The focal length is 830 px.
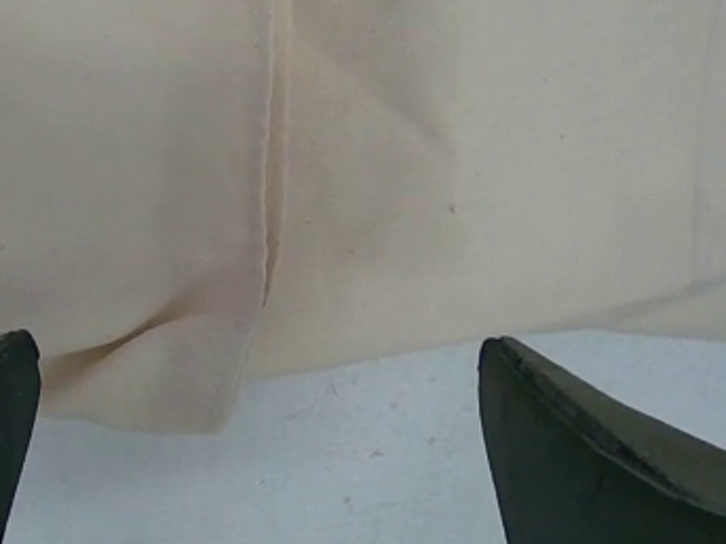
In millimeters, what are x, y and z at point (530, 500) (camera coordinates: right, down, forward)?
(24, 33, 123)

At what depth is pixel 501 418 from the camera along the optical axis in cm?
13.9

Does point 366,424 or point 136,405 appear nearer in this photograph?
point 136,405

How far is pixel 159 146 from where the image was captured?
0.775ft

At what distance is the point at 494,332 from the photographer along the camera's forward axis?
31.5 cm

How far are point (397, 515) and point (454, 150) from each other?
137 mm

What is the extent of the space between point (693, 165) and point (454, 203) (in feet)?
0.398

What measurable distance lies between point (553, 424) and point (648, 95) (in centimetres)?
25.0

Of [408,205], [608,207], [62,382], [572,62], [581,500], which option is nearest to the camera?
[581,500]

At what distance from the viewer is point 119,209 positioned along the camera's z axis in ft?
0.769

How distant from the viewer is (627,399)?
36.4 centimetres

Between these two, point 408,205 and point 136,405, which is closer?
point 136,405

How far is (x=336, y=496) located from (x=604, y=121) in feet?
0.562

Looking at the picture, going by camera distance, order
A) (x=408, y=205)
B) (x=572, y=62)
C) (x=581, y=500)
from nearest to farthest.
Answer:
(x=581, y=500)
(x=408, y=205)
(x=572, y=62)

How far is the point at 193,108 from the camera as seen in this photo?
0.238 m

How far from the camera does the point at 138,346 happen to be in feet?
0.809

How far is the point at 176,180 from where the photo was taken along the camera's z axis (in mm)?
241

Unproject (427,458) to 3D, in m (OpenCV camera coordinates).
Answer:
(0.024, 0.070, 0.316)

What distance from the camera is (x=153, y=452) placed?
0.258 metres

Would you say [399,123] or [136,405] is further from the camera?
[399,123]

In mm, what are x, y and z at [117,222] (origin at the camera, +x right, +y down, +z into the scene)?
(-71, -14, 235)

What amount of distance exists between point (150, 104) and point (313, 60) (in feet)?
0.175

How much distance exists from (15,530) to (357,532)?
0.404ft
